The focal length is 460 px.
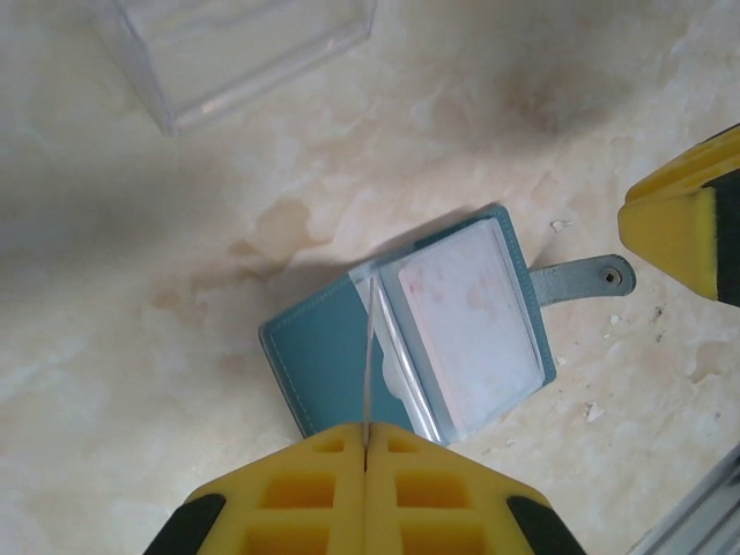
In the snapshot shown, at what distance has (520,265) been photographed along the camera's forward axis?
243 mm

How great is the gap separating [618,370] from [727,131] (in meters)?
0.16

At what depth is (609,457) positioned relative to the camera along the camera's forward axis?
0.28m

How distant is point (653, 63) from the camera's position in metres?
0.28

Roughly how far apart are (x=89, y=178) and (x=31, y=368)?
0.243 feet

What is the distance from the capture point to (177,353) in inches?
7.31

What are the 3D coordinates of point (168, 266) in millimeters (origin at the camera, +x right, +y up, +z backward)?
(-78, 6, -183)

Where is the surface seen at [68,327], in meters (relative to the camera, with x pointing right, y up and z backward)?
(-0.111, -0.018, -0.171)

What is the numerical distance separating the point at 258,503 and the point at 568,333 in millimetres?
243

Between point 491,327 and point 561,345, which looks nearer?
point 491,327

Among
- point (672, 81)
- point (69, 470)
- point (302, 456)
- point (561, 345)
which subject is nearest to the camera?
point (302, 456)

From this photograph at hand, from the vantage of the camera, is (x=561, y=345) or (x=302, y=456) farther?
(x=561, y=345)

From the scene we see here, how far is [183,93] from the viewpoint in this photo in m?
0.18

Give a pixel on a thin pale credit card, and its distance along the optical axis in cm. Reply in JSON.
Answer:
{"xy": [369, 357], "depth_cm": 20.0}

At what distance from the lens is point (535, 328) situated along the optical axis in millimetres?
247

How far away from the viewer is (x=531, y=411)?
25.6 centimetres

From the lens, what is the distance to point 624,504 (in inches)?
11.33

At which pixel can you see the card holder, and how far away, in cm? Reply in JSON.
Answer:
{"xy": [328, 357], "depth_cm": 19.3}

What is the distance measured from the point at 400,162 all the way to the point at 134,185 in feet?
0.39
